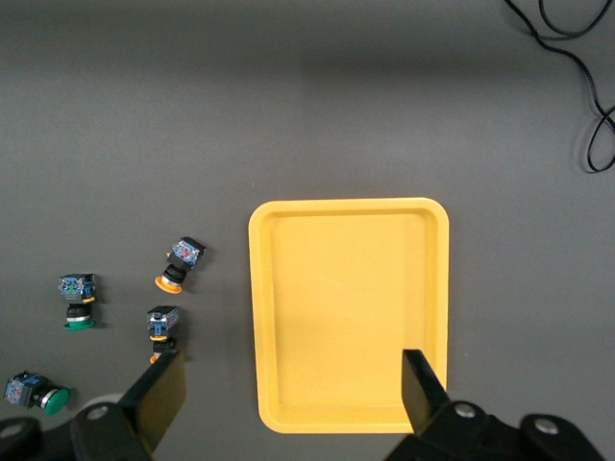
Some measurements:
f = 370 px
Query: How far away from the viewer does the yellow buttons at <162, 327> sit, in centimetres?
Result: 52.5 centimetres
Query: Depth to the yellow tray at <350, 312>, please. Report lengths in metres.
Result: 0.540 metres
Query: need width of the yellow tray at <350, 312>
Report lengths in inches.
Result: 10.5 inches
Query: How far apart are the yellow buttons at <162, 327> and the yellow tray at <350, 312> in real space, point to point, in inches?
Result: 10.6 inches
